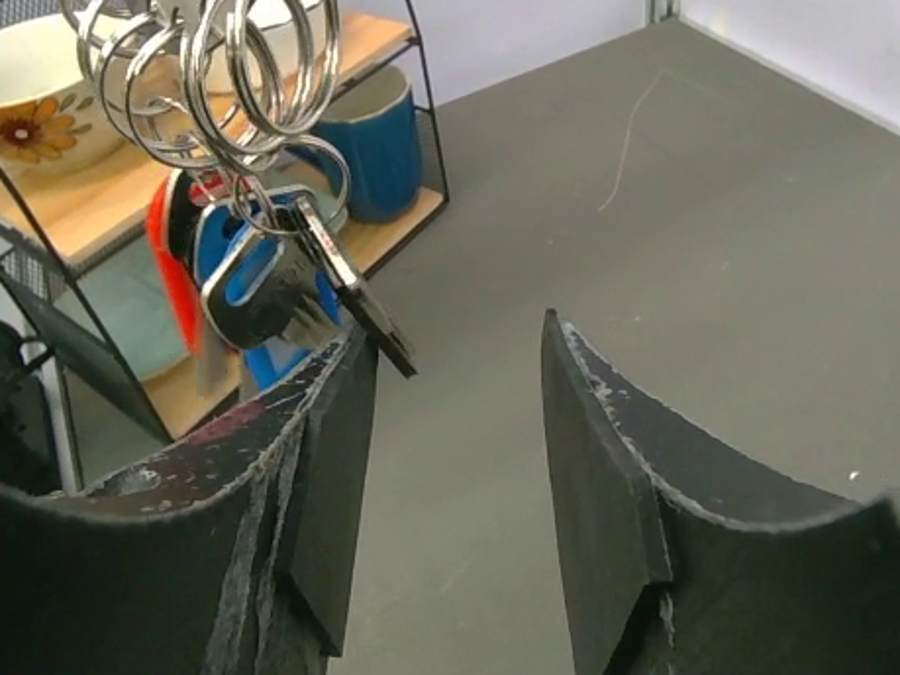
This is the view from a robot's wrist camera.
**Question:** whats the distance gripper tips -> the blue mug at x=367, y=124
Measure in centimetres. Number only.
**Answer:** 42.3

